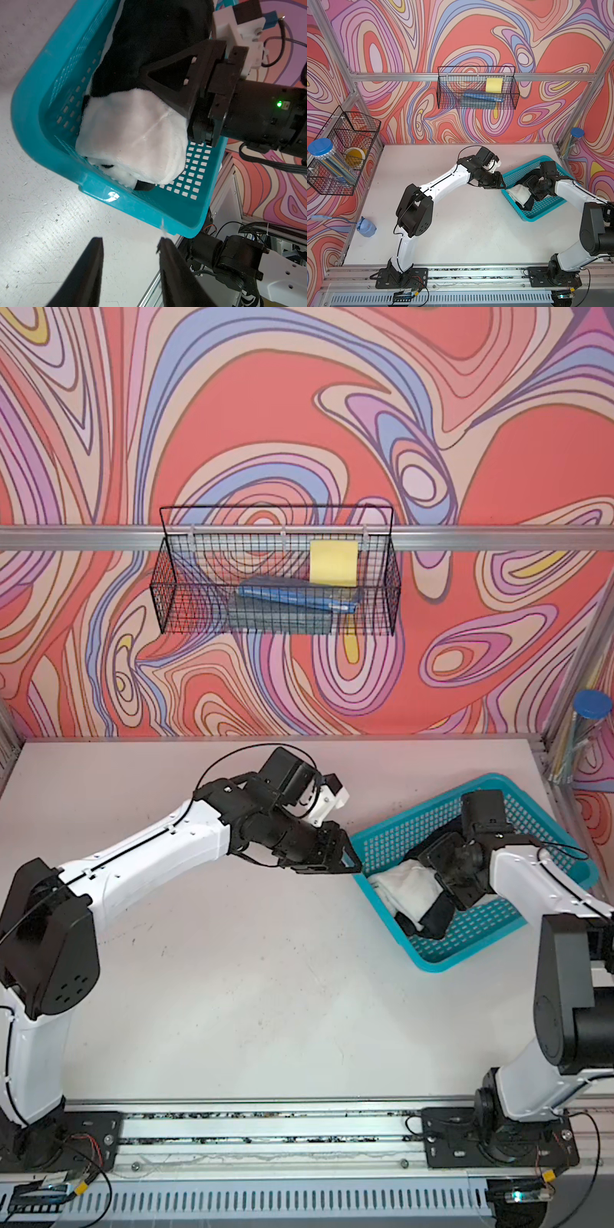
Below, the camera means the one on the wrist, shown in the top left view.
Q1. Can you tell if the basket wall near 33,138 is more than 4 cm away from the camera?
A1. yes

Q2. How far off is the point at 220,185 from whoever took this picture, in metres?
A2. Roughly 0.571 m from the viewpoint.

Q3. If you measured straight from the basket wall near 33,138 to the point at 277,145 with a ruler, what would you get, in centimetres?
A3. Close to 19.5 cm.

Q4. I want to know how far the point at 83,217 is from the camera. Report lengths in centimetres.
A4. The point at 83,217 sits about 22.6 cm away.

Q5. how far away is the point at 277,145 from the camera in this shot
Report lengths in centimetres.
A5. About 17.0 cm.

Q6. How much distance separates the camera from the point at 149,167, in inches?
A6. Close to 6.4 in.

